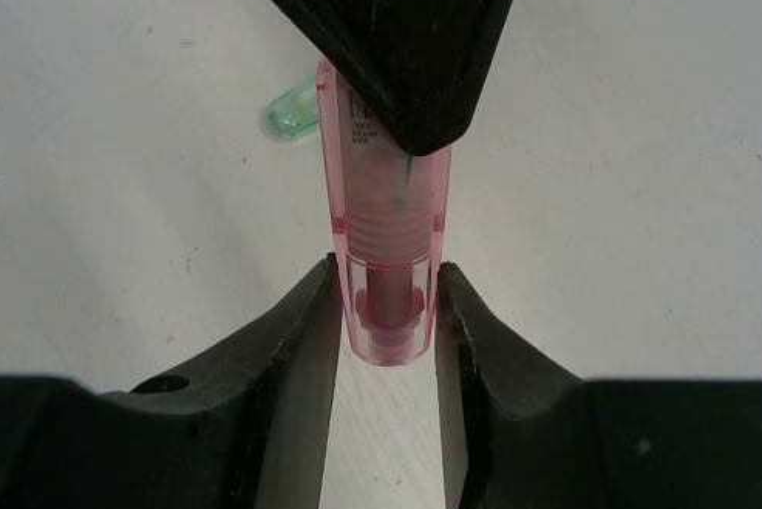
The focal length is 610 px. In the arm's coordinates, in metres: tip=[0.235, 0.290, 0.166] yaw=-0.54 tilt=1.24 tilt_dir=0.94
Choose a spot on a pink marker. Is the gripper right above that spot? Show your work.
Pink marker: pixel (388, 197)
Where the gripper would land: (389, 274)
Gap right in the image ~ -0.006 m
Gap up in the image ~ 0.009 m
Image right, in the arm's axes = (cos(yaw), sin(yaw)) = (cos(-0.54), sin(-0.54)) = (0.858, -0.514)
Image up, in the arm's axes = (-sin(yaw), cos(yaw)) = (0.514, 0.858)
Move = gap right * image right + gap up * image up = -0.006 * (0.858, -0.514) + 0.009 * (0.514, 0.858) = (-0.001, 0.011) m
Goal = tip + move = (0.235, 0.290) + (-0.001, 0.011) = (0.234, 0.301) m
Length of the move = sqrt((-0.001)**2 + 0.011**2) = 0.011 m
Lined up (within 0.02 m)? 0.011 < 0.02, so yes
